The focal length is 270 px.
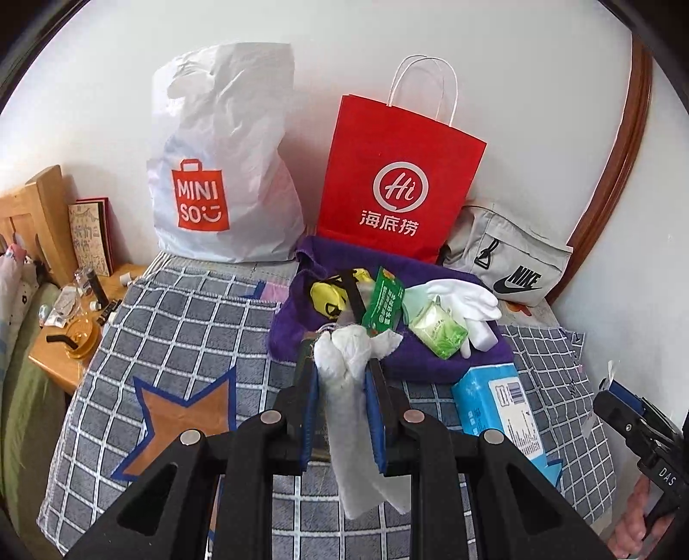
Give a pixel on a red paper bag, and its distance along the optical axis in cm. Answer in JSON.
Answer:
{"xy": [401, 181], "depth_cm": 36.1}

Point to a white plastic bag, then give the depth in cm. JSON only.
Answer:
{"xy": [224, 172], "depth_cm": 26.2}

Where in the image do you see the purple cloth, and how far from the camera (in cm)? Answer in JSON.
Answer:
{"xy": [302, 332], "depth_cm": 29.0}

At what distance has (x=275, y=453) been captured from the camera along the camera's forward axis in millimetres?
66

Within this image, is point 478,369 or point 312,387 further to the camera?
point 478,369

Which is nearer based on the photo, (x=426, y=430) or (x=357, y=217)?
(x=426, y=430)

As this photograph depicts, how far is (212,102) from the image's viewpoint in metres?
0.202

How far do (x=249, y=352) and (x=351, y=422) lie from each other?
226 mm

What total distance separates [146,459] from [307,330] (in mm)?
238

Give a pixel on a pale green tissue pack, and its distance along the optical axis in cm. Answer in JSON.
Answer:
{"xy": [437, 330], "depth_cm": 34.8}

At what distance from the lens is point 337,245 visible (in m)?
0.434

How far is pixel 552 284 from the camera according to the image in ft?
1.553

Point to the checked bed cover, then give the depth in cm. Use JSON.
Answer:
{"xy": [172, 336], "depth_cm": 28.8}

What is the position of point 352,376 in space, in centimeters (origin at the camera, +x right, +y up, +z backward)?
(0.5, -3.2, -10.8)

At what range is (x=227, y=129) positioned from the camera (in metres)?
0.231

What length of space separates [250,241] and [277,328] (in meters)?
0.148

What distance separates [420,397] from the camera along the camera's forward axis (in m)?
0.307

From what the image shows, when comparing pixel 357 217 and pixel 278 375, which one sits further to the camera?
pixel 357 217

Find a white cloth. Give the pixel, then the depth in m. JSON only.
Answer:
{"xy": [351, 388], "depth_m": 0.107}

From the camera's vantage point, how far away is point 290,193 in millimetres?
362

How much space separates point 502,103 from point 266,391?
24.93 inches

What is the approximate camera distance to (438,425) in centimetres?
7.3

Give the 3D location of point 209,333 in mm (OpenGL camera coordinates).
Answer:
(-166, -43, -305)
